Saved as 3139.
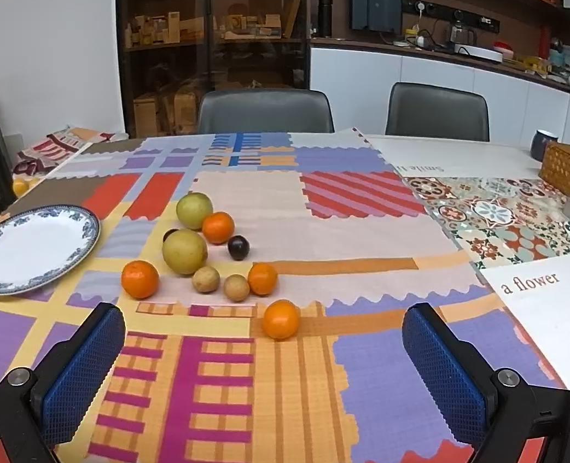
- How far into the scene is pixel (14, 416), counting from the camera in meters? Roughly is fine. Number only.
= 0.05
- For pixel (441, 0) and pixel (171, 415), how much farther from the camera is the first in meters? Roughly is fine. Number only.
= 1.20
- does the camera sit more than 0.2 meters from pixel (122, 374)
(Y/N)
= Y
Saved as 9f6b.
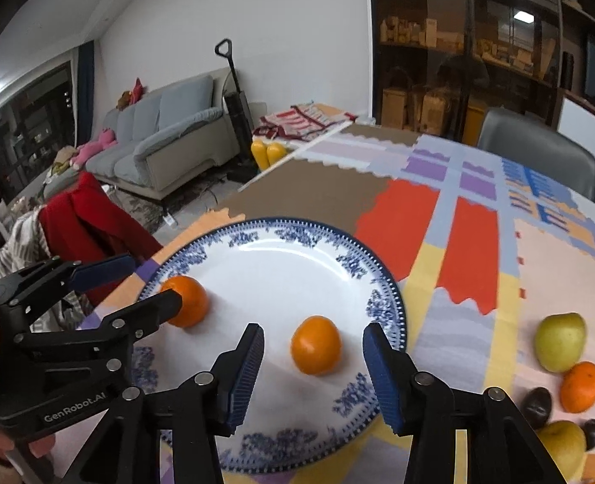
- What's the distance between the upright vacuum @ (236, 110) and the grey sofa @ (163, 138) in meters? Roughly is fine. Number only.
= 0.56
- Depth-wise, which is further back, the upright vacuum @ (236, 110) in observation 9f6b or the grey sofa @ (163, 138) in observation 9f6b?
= upright vacuum
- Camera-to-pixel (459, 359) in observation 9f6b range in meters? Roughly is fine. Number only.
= 0.14
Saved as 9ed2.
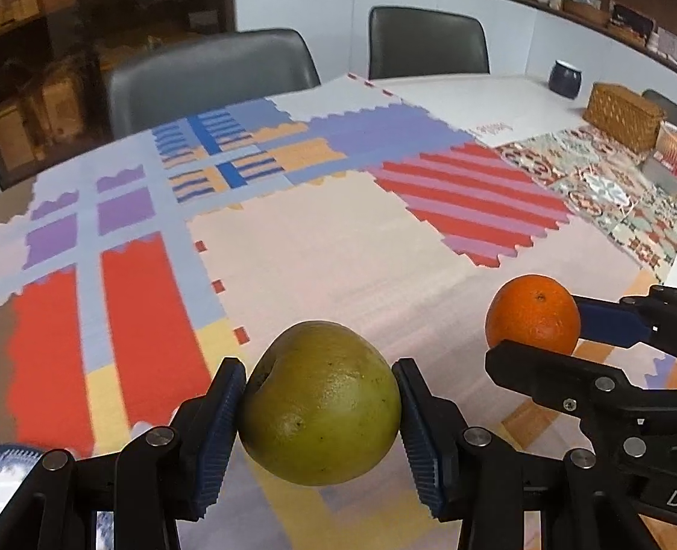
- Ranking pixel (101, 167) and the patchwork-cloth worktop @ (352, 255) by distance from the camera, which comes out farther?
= pixel (101, 167)
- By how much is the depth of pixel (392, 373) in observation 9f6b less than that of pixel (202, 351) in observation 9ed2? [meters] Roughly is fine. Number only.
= 0.15
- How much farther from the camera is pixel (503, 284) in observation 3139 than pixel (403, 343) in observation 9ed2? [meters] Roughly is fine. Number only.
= 0.11
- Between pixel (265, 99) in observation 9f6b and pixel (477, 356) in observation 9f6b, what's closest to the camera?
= pixel (477, 356) in observation 9f6b
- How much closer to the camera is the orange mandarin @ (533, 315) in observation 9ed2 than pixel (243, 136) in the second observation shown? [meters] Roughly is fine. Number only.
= 1.67
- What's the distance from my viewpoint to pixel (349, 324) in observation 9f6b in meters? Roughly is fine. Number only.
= 0.17
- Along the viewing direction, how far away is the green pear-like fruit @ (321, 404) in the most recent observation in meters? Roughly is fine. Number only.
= 0.09
